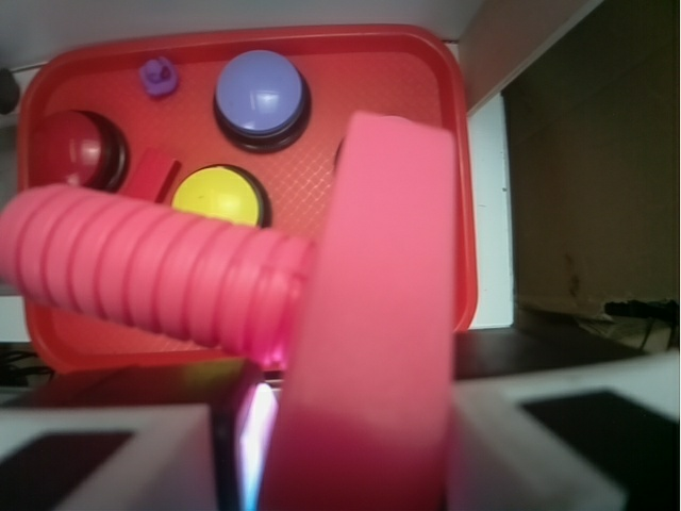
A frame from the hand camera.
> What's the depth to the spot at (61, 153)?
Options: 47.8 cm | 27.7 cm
27.7 cm
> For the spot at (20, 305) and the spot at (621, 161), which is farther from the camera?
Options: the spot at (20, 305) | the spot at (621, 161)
the spot at (20, 305)
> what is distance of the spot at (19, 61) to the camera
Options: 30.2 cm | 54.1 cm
30.2 cm
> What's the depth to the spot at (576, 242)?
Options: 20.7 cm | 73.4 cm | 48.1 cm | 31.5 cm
31.5 cm
